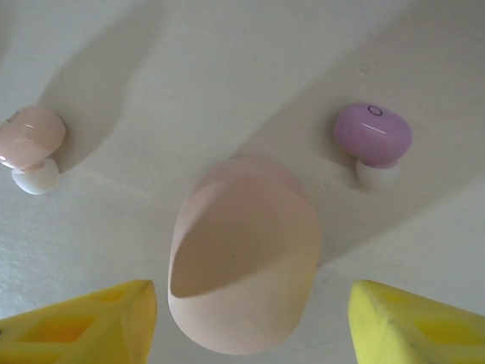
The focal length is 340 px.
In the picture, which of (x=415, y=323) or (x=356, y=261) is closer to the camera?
(x=415, y=323)

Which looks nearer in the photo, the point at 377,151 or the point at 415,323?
the point at 415,323

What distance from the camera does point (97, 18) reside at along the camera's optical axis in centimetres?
9.5

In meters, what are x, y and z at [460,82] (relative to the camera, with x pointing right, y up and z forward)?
(0.064, 0.029, 0.095)

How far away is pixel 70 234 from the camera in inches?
4.71

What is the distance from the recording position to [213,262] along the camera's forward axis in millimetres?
91

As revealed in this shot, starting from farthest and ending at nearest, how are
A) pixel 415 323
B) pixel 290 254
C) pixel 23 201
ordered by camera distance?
pixel 23 201
pixel 290 254
pixel 415 323

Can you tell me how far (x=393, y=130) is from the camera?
0.09 m

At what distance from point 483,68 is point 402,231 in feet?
0.18

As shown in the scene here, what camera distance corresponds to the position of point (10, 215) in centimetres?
11.8

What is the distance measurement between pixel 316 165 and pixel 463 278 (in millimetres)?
69

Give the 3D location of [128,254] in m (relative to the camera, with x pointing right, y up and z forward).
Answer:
(-0.041, -0.026, 0.121)

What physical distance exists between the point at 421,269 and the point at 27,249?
0.467ft

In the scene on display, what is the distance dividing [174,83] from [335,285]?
8.9 cm

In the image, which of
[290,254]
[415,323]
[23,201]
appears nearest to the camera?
[415,323]

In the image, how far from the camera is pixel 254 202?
0.09 m

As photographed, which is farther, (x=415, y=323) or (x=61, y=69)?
(x=61, y=69)

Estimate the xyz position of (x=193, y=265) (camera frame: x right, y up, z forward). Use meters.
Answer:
(-0.013, -0.023, 0.092)

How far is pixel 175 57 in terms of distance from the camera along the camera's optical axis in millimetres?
97

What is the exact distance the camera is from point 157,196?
0.11m

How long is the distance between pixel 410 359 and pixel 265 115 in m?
0.07

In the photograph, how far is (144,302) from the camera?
86 mm

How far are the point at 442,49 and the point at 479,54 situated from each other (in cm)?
1.1
